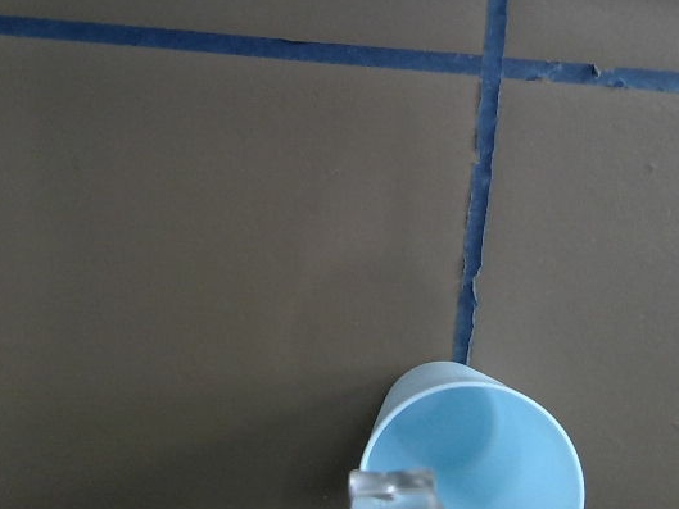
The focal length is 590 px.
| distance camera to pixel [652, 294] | 28 cm. |
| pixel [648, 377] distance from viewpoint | 28 cm. |
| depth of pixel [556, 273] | 28 cm. |
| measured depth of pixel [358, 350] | 29 cm. |
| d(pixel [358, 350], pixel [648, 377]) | 14 cm. |
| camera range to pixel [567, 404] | 28 cm. |
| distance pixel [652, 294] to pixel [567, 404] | 7 cm. |
